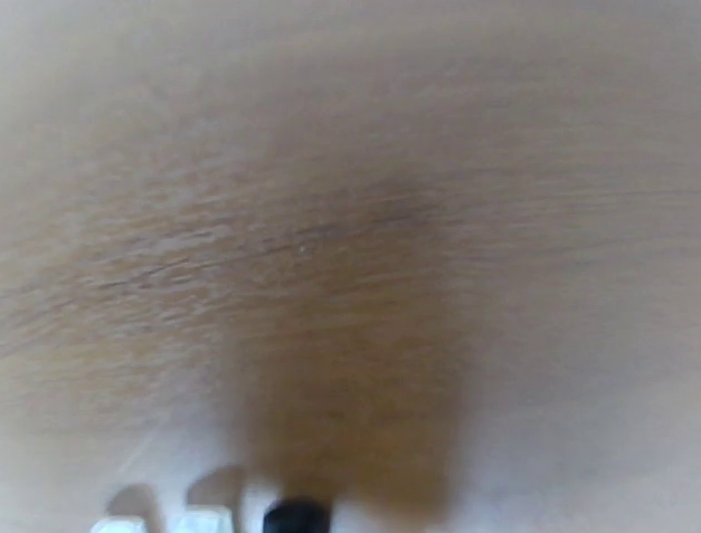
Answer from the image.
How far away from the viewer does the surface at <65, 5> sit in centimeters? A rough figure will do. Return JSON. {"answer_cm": 11}
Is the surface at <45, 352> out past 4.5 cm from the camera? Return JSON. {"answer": true}
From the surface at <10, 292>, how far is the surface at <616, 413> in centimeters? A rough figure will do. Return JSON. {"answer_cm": 16}
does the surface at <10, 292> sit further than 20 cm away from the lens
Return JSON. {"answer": false}
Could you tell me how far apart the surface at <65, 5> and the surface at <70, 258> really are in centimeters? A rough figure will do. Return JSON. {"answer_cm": 8}
